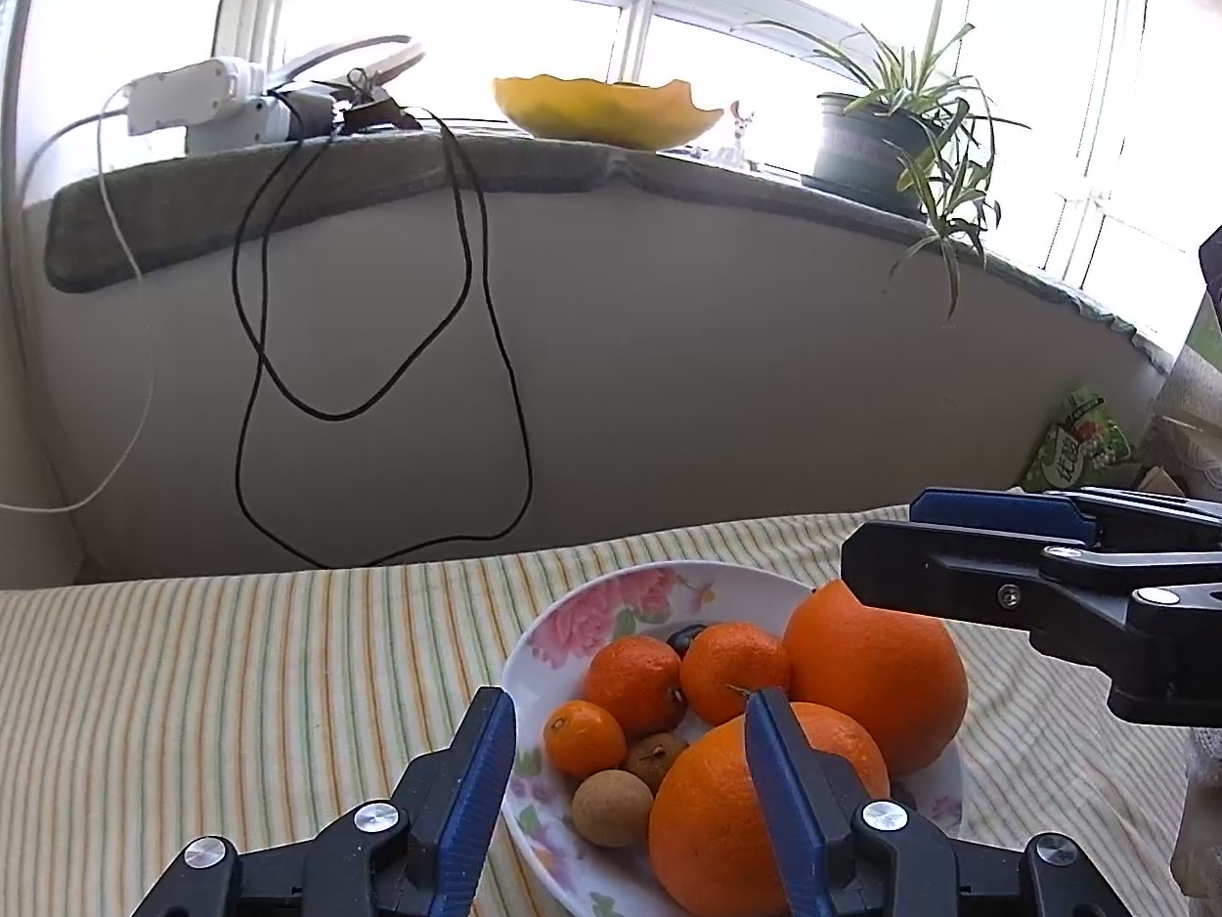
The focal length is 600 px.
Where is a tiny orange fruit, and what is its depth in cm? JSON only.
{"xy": [585, 742], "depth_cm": 18.3}
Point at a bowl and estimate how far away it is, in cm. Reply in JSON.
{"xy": [629, 115], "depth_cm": 35.8}
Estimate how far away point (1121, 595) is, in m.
0.078
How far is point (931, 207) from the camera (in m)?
0.366
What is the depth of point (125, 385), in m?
0.312
